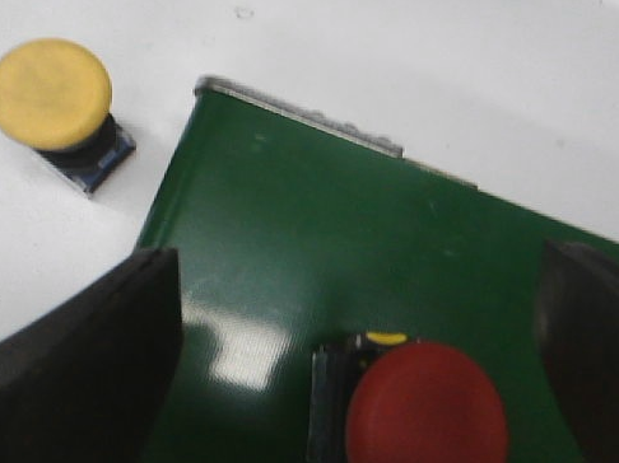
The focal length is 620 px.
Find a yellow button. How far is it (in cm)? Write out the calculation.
Pixel: (50, 87)
Edges: (49, 38), (49, 149)
Size in pixels = 149 - 38 = 111 px
Physical size: about 3.8 cm
Depth = focal length * physical size / size in pixels = 620 * 3.8 / 111 = 21.2 cm
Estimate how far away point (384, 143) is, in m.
0.236
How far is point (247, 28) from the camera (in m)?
0.312
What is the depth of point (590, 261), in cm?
10.3
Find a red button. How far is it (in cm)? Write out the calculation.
Pixel: (427, 415)
Edges: (349, 408), (502, 408)
Size in pixels = 502 - 349 = 153 px
Physical size: about 3.2 cm
Depth = focal length * physical size / size in pixels = 620 * 3.2 / 153 = 13.0 cm
